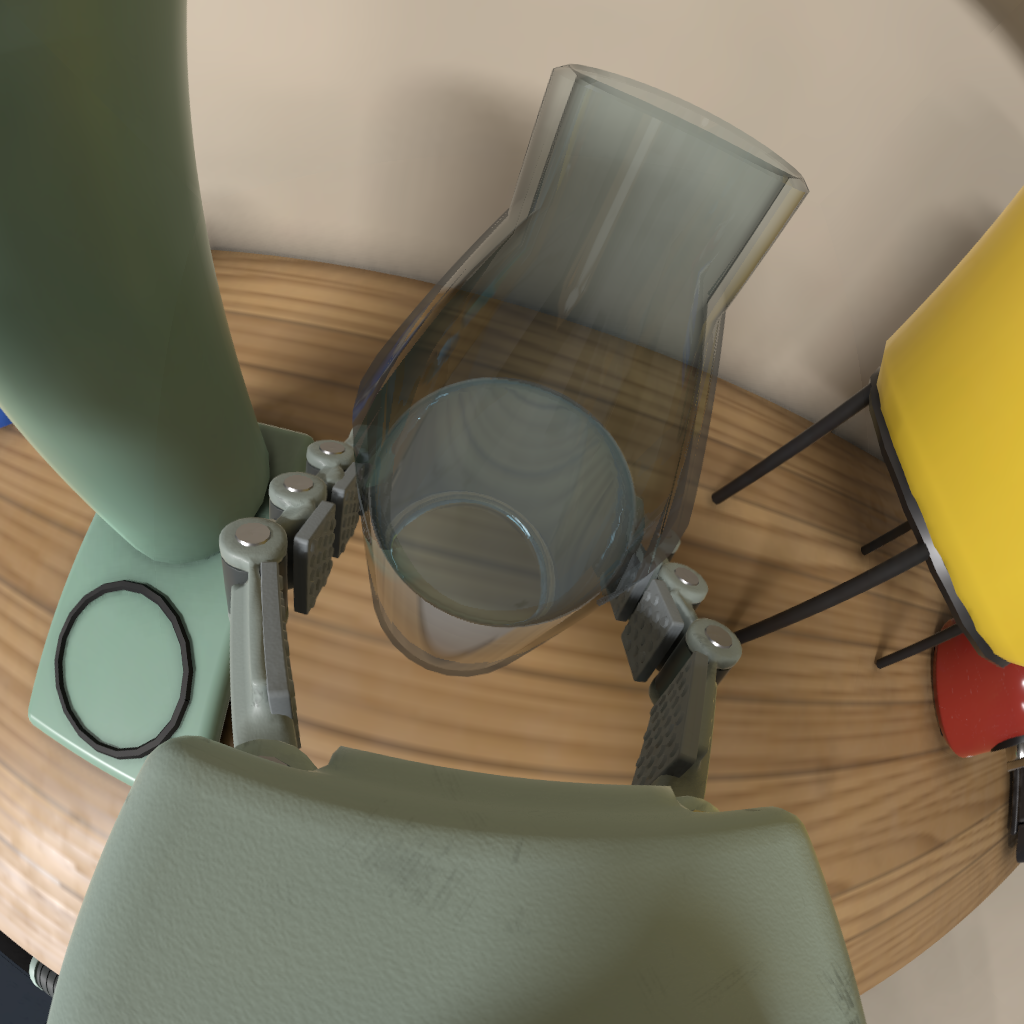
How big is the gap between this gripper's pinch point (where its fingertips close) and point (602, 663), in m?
0.153

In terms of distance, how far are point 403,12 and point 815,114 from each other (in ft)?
0.950

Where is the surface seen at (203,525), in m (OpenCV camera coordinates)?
(-0.148, 0.006, 0.184)

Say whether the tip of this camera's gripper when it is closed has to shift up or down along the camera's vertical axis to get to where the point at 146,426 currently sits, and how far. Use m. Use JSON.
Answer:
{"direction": "up", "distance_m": 0.027}

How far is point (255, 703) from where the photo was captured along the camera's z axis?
5.7 cm

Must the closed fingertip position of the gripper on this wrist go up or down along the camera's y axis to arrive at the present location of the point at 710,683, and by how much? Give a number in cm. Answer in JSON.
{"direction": "down", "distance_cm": 3.8}

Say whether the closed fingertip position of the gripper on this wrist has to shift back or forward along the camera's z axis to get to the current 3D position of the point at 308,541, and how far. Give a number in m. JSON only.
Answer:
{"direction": "back", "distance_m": 0.061}

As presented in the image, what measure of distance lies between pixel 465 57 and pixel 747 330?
1.089 ft

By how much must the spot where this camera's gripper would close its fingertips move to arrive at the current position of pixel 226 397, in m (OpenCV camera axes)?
(-0.113, -0.045, 0.011)

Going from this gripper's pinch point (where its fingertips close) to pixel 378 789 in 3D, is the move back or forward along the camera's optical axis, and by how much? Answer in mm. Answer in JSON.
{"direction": "back", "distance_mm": 110}

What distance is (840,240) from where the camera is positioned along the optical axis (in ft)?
0.845

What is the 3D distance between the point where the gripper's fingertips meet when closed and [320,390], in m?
0.212

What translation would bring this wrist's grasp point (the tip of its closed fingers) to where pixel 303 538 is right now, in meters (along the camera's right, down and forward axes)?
(-0.038, 0.008, -0.061)

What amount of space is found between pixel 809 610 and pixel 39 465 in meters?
0.524

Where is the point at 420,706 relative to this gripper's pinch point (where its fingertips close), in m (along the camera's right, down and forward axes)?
(-0.042, 0.105, 0.072)

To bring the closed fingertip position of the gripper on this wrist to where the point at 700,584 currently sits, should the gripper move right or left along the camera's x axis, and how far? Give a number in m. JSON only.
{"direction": "right", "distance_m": 0.058}

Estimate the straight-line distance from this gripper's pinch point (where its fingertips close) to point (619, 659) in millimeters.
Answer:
160

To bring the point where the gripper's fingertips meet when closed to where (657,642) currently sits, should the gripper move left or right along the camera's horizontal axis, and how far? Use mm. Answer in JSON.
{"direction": "right", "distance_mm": 42}

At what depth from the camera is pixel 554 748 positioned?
8.95 inches

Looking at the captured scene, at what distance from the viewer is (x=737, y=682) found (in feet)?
0.888
